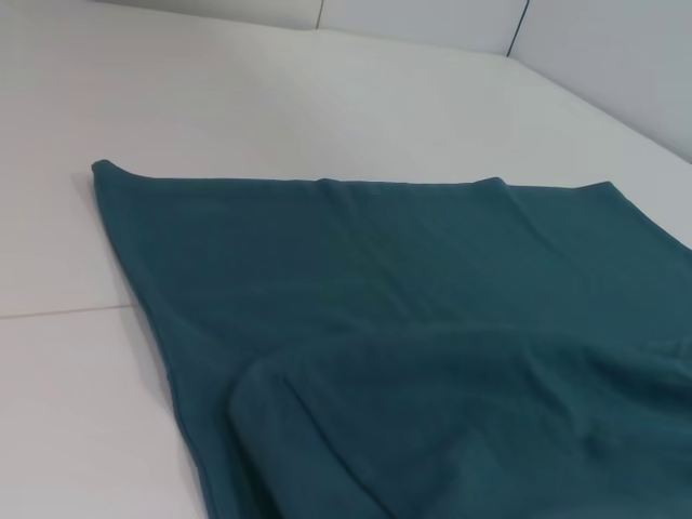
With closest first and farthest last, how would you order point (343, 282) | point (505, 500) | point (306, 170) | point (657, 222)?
point (505, 500) → point (343, 282) → point (306, 170) → point (657, 222)

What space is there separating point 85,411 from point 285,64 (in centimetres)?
59.1

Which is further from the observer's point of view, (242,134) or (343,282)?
(242,134)

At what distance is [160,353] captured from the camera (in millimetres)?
339

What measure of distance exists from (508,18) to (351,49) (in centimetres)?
35.9

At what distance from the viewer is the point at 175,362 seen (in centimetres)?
33.5

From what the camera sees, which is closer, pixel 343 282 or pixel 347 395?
pixel 347 395

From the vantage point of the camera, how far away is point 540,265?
532 mm

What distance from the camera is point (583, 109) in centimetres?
100.7

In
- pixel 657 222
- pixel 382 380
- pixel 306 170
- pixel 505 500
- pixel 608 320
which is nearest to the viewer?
pixel 505 500

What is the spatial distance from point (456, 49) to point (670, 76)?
1.107 ft

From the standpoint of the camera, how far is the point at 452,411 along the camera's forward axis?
1.180ft

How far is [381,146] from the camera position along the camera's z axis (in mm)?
663

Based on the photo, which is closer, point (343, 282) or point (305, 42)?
point (343, 282)

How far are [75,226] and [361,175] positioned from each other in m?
0.262

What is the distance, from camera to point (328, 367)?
14.28 inches

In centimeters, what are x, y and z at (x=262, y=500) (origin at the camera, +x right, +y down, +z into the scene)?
(-3.3, 10.0, 28.1)

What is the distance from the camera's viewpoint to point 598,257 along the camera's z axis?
1.878ft

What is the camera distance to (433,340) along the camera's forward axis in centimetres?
40.9

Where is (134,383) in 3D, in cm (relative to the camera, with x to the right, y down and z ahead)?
(-9.9, 5.8, 31.9)

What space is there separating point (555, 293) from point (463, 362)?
140 millimetres

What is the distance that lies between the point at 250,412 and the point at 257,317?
0.075m

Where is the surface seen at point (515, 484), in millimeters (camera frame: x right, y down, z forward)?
(86, 109, 326)
